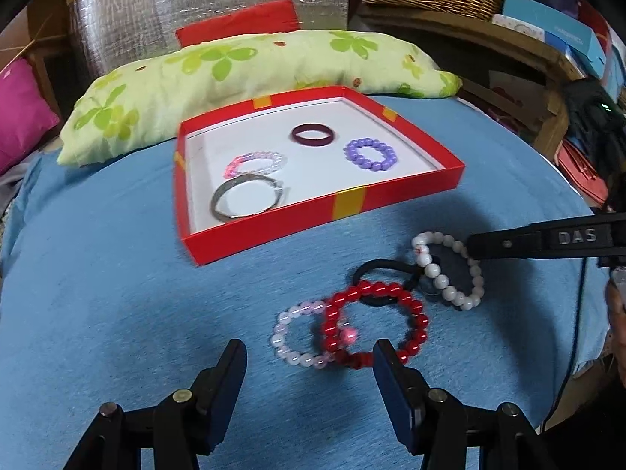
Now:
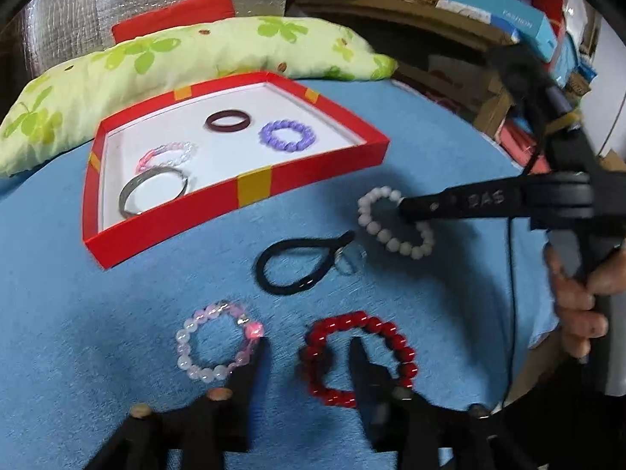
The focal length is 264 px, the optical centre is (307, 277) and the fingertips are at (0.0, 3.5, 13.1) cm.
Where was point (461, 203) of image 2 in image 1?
[549, 240]
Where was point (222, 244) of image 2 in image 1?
[319, 254]
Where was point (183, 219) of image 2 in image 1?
[280, 227]
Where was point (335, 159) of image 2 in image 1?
[419, 182]
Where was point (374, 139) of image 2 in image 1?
[452, 164]
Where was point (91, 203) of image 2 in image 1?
[183, 202]
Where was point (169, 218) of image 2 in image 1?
[267, 224]
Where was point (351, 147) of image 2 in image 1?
[432, 172]
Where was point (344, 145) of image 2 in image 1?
[426, 168]
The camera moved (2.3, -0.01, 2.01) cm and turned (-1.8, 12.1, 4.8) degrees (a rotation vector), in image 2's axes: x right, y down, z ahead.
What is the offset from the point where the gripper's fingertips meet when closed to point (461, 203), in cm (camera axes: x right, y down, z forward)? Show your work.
In image 1: (549, 240)
Lens distortion: too large to triangulate
Depth ≈ 12.1 cm
Right of the camera ≈ 8.3 cm
Down from the camera ≈ -4.0 cm
Offset = (right, down, depth) - fingertips = (8.3, -4.0, 12.1) - (0.0, 3.5, 13.1) = (8.3, -7.5, -1.0) cm
Between the fingers? no
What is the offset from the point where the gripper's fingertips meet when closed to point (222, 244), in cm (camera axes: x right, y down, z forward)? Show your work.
In image 1: (319, 254)
Lens distortion: too large to triangulate
Depth ≈ 16.9 cm
Right of the camera ≈ -5.7 cm
Down from the camera ≈ -2.2 cm
Offset = (right, down, depth) - fingertips = (-5.7, -2.2, 16.9) - (0.0, 3.5, 13.1) = (-5.7, -5.7, 3.8) cm
Between the fingers? no
